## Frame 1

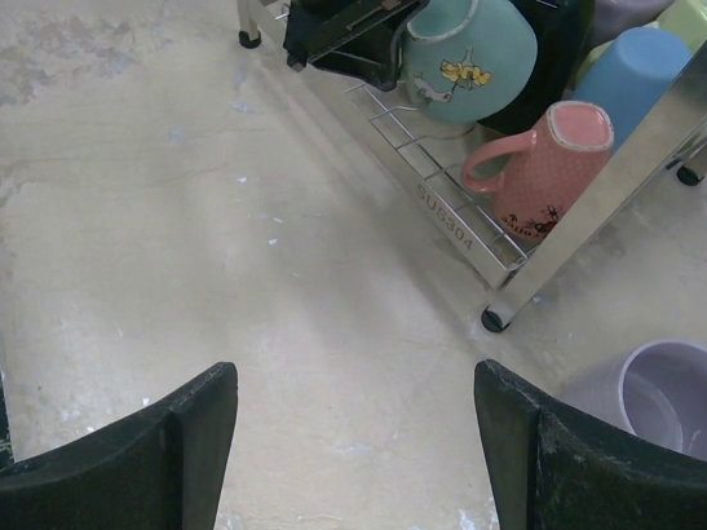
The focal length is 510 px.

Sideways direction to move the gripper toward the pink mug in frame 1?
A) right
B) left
A)
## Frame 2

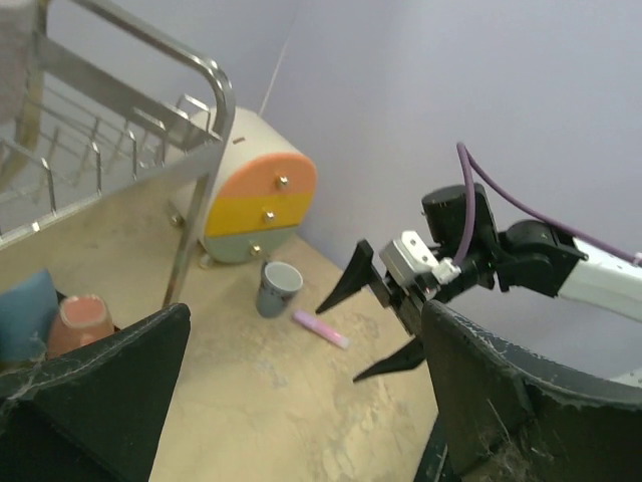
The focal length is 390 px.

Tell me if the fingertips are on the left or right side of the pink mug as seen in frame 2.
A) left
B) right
B)
